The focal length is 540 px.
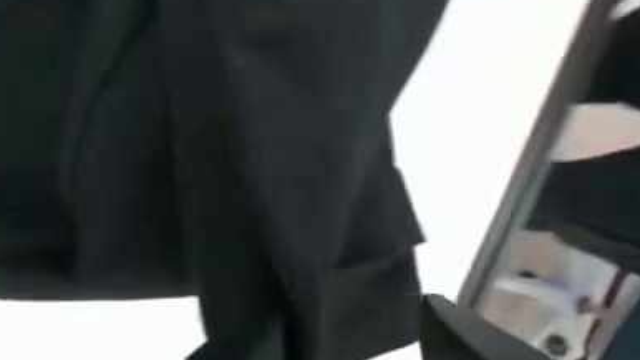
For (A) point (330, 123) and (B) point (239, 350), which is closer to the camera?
(B) point (239, 350)

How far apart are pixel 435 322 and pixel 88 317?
0.145 metres

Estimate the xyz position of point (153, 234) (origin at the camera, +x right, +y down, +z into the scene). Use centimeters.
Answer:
(-4.4, 1.5, 13.9)

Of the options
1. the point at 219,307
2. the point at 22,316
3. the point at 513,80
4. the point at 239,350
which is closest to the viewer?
the point at 239,350

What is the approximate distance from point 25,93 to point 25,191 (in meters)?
0.025

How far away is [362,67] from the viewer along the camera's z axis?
13.6cm

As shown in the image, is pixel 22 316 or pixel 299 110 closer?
pixel 299 110

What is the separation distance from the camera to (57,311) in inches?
7.25

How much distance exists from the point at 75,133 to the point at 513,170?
0.206 meters

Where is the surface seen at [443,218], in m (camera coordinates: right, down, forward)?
(0.058, 0.018, 0.253)

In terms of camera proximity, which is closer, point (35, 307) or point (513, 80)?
point (35, 307)

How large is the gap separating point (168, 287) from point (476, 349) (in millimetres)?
95

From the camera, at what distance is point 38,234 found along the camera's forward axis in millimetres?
135

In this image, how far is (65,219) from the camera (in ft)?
0.446

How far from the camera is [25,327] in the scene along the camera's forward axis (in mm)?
182

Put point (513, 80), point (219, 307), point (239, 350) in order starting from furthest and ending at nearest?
point (513, 80), point (219, 307), point (239, 350)

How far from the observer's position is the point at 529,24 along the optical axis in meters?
0.249

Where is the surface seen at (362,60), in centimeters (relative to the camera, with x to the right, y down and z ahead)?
(1.0, -2.9, 13.6)

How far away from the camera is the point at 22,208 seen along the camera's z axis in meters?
0.135

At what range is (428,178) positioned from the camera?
0.797 ft

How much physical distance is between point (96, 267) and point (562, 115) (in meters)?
0.227

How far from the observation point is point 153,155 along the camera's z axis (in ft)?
0.442
